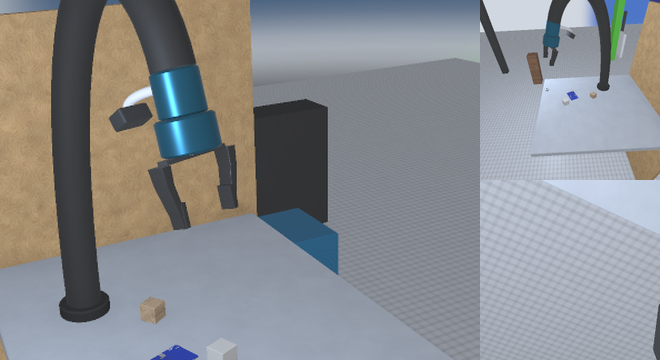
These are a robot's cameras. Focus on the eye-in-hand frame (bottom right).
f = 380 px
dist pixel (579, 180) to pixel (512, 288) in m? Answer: 1.12
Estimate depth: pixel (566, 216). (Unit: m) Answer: 1.27
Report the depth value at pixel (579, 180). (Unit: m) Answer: 0.43
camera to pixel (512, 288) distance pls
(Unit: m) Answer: 1.51
